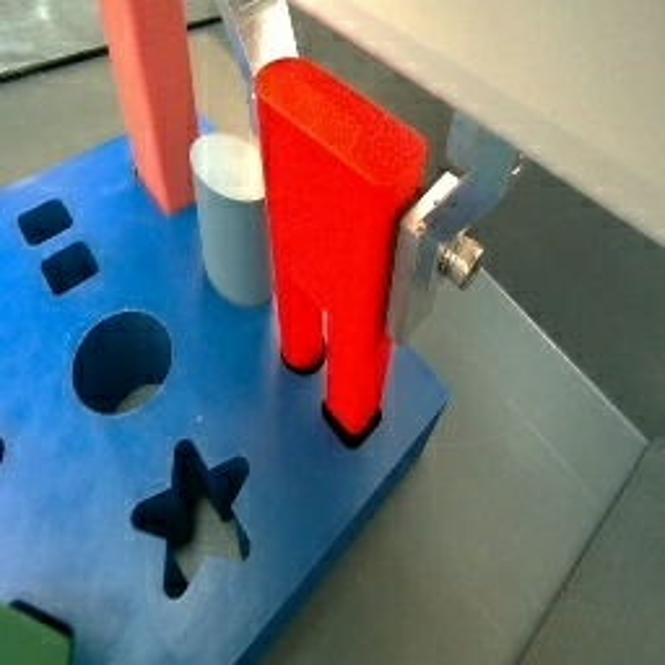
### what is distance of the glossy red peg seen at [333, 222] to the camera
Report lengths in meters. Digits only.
0.117

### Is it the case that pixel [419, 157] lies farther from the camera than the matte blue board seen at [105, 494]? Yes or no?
no

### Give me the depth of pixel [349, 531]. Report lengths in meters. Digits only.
0.172

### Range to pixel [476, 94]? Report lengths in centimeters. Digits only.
7.1

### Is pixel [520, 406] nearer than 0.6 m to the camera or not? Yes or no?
yes

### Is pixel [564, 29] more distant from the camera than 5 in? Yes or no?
no

